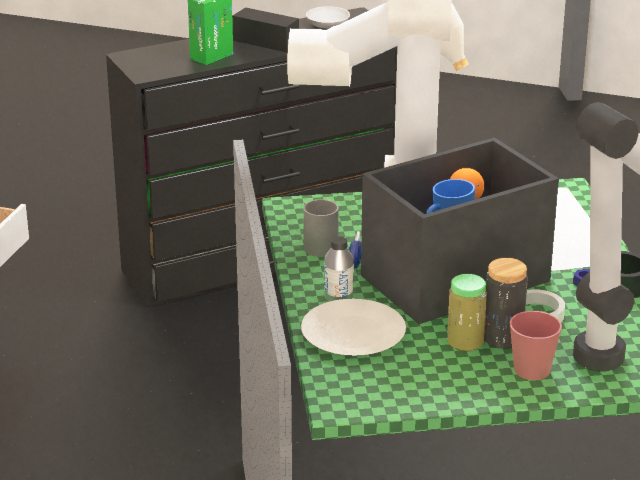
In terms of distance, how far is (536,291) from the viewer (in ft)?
9.646

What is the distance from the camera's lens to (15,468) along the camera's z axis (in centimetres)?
362.7

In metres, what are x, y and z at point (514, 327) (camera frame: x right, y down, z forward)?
(0.336, 0.151, 2.738)

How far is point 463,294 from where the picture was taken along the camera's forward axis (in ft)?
9.020

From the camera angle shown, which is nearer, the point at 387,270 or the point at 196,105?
the point at 387,270

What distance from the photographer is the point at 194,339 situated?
13.437 ft

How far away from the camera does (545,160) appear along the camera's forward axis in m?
4.992

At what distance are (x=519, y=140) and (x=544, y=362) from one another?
8.127 ft

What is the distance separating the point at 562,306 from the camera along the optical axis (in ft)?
9.496

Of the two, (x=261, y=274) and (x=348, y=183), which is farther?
(x=348, y=183)

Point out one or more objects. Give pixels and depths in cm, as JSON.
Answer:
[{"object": "bottle", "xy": [338, 271], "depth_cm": 291.3}, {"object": "plate", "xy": [353, 327], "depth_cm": 286.9}]

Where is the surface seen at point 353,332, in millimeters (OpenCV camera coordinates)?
(60, 167, 2855)

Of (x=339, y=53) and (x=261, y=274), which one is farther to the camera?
(x=339, y=53)

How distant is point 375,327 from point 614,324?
1.420 feet

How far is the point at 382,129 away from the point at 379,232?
1421 mm

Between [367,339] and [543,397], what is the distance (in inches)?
13.42

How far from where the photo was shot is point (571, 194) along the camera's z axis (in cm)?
332.3

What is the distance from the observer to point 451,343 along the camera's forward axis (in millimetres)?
2810
